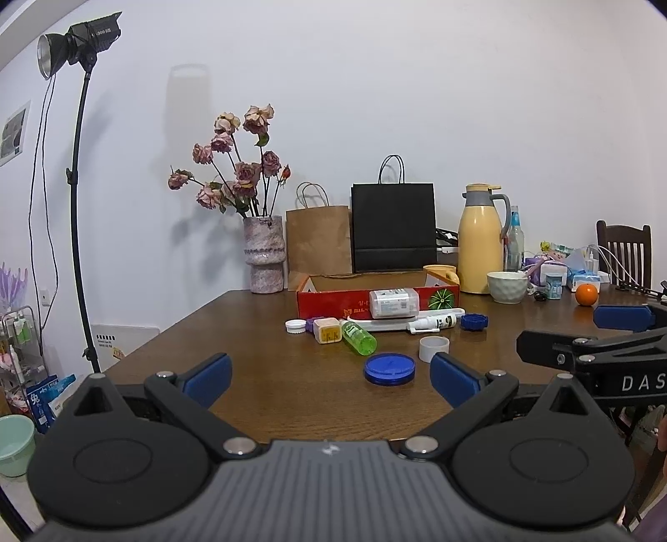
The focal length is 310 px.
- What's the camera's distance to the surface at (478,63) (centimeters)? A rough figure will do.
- 90 cm
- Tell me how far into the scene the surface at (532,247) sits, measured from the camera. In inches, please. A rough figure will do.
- 39 in
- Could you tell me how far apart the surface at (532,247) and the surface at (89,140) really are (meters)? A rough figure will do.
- 1.92 m
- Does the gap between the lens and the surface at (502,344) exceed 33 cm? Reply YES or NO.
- YES
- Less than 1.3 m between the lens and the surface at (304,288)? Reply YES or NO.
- YES
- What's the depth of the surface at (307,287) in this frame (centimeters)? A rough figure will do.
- 72 cm
